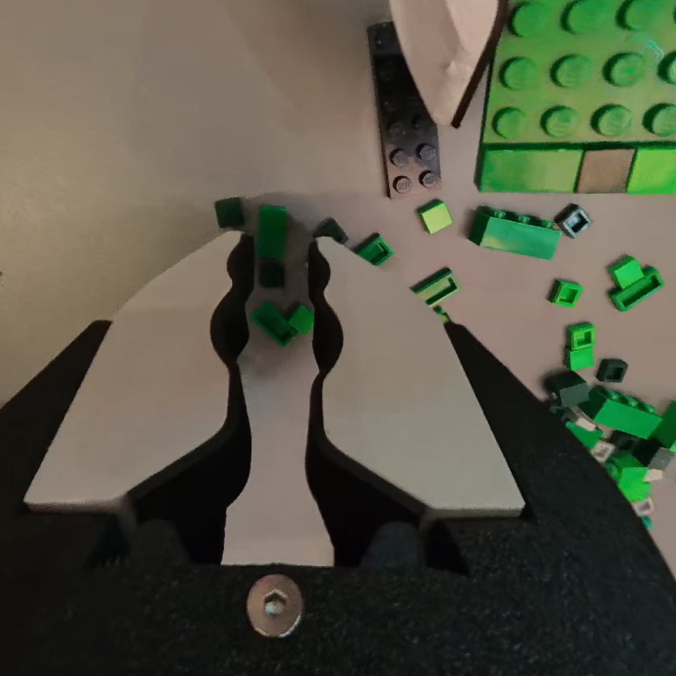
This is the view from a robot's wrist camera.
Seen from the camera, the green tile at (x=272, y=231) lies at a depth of 143mm.
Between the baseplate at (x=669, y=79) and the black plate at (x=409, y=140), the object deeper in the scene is the black plate.
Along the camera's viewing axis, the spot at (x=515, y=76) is 79mm out.
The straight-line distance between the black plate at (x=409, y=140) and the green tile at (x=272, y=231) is 49mm.
